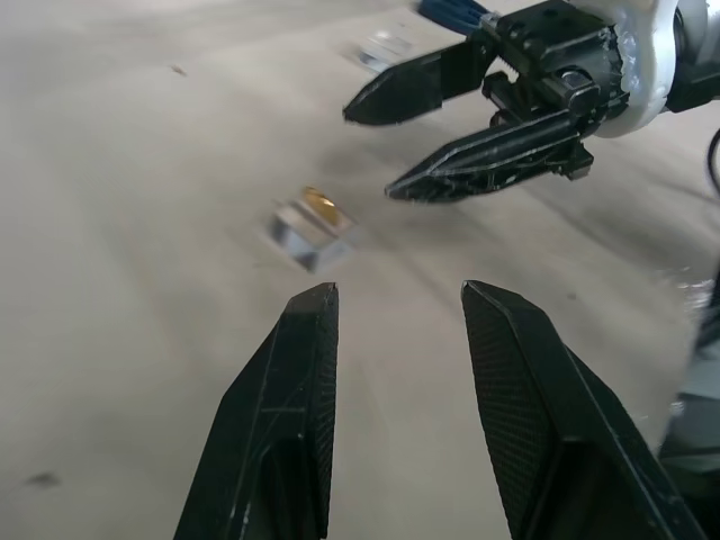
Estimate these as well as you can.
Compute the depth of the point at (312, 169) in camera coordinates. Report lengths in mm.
Approximately 238mm

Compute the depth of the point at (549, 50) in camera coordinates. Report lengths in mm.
Approximately 164mm

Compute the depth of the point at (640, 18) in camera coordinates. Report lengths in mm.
Approximately 161mm

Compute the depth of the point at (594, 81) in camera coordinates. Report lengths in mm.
Approximately 162mm

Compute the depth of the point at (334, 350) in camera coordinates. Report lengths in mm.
Approximately 90mm

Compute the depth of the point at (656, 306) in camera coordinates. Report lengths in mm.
Approximately 252mm

